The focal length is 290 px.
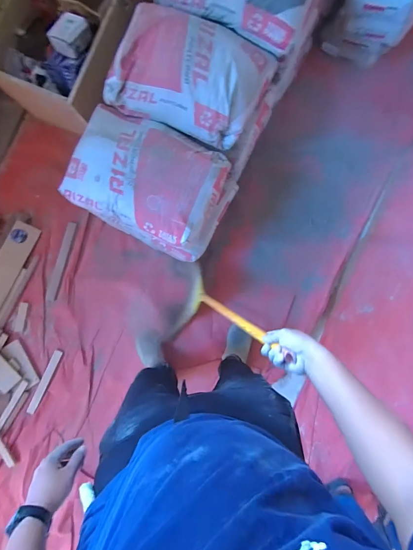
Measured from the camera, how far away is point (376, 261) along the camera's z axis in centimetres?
136.3

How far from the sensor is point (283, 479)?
0.330m

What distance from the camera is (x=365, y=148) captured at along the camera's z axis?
1.342 m

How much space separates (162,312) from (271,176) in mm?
831

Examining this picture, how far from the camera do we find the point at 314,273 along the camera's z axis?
1.374 metres

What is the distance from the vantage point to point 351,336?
135.7 centimetres

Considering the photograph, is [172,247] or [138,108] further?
[172,247]

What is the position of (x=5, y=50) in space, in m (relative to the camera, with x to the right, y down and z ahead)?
(-0.829, -0.926, 1.169)

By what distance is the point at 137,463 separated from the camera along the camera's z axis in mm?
405

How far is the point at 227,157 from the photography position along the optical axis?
43.34 inches

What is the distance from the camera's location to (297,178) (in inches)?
53.87

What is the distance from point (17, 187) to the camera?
1.444 metres

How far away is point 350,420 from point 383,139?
139.5cm

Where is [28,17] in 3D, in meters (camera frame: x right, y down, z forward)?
(-0.758, -1.095, 1.205)

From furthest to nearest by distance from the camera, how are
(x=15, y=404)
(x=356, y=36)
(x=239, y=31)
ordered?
(x=15, y=404) > (x=356, y=36) > (x=239, y=31)

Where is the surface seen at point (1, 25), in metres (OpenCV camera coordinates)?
(-0.808, -0.982, 1.115)

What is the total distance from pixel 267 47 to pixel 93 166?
73.8 centimetres

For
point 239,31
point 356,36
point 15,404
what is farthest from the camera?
point 15,404

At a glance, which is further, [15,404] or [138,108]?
[15,404]

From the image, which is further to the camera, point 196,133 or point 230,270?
point 230,270

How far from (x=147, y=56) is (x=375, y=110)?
1115 millimetres

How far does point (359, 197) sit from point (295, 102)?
53.6 cm

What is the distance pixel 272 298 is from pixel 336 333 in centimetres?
34.0
